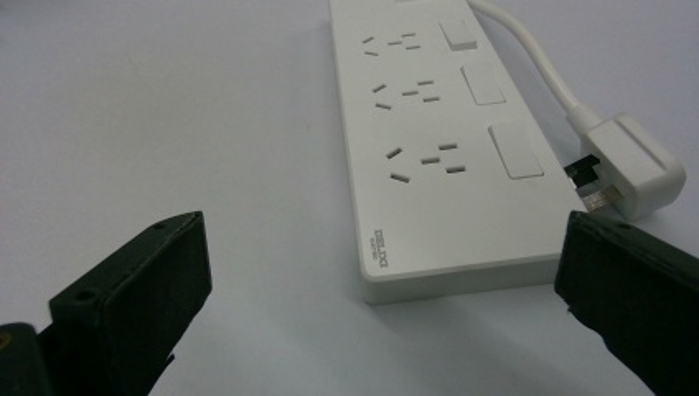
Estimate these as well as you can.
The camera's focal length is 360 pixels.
Need the closer of the rocker switches at 516,150 and the spot at 203,195 to the camera.
Answer: the rocker switches at 516,150
Tell me the distance from the camera to the spot at 83,205.
Answer: about 18.6 centimeters
depth from camera for the spot at 310,37
Answer: about 25.9 centimeters
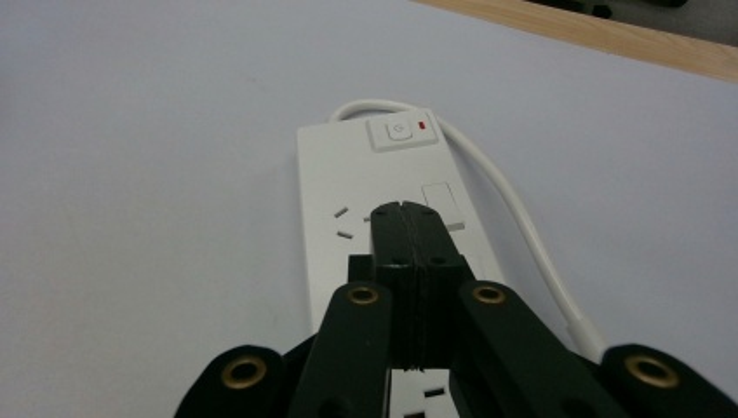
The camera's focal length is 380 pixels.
Need the closer of the spot at 54,49 and the spot at 114,375 to the camera.
Answer: the spot at 114,375
Tell me the distance from the camera to the spot at 726,187.
Answer: about 22.0 centimeters
depth from camera for the spot at 460,364
Answer: about 7.6 centimeters
